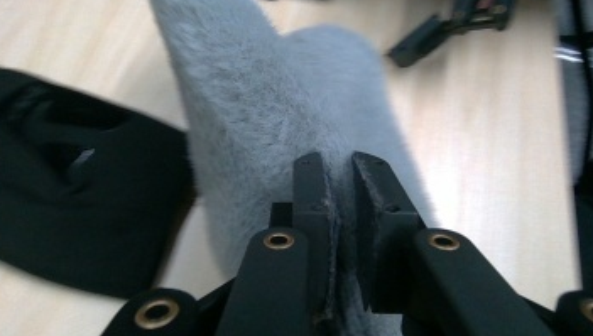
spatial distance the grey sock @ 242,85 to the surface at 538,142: 21 centimetres
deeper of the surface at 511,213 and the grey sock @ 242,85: The surface at 511,213
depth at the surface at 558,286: 20 centimetres
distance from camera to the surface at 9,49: 24 centimetres
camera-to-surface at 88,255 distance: 18 centimetres
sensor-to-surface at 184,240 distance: 19 centimetres
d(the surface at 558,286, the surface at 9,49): 36 centimetres
